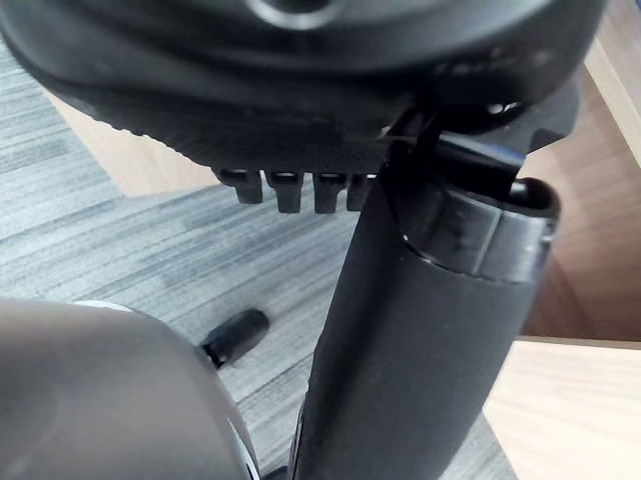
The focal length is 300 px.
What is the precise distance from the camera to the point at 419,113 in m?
0.05

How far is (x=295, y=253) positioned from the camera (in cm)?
62.6

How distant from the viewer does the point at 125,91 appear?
43mm

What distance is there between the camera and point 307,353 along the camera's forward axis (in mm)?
595

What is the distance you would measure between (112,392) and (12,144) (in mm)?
656

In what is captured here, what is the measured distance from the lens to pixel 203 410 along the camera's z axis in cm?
13.8

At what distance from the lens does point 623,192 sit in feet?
1.89

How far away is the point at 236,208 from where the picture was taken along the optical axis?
60.5 cm

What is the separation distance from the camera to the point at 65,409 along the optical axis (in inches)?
3.79

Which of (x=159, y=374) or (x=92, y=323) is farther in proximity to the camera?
(x=159, y=374)

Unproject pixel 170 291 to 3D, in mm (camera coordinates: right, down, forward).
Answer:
(-292, 65, 539)

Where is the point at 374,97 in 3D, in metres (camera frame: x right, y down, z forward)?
(0.006, -0.024, 0.044)

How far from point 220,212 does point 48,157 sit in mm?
296

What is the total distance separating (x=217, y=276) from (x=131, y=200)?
0.20 metres

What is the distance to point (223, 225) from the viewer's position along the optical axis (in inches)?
23.25

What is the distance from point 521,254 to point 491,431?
831mm

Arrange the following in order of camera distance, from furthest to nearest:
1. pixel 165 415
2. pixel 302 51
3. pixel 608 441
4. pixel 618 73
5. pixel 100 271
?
1. pixel 100 271
2. pixel 608 441
3. pixel 618 73
4. pixel 165 415
5. pixel 302 51

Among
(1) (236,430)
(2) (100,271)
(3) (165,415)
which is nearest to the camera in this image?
(3) (165,415)

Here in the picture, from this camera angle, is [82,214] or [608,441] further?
[82,214]

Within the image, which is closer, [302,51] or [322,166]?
[302,51]

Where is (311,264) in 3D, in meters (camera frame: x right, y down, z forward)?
(-0.045, 0.019, 0.632)

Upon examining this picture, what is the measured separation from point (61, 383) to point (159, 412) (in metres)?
0.04

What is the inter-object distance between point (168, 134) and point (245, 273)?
548mm
